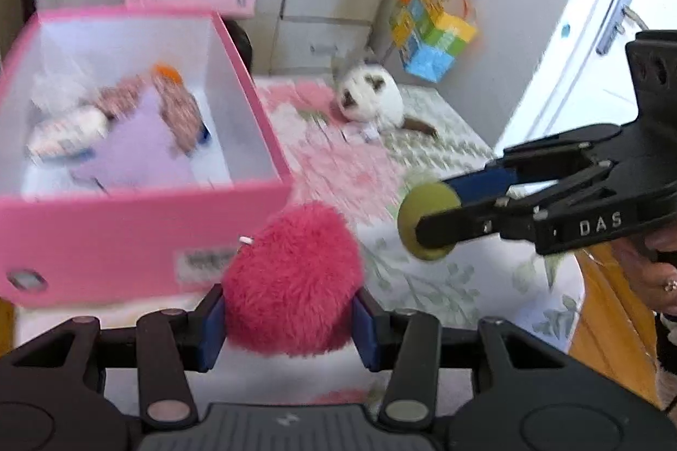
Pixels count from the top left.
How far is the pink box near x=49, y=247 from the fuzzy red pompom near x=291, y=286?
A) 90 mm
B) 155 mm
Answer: B
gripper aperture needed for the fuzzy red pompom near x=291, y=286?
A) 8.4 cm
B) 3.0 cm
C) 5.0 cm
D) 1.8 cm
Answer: C
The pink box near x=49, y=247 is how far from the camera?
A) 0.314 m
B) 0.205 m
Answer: B
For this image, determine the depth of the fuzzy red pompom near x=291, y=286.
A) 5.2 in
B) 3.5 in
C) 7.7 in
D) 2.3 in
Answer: A
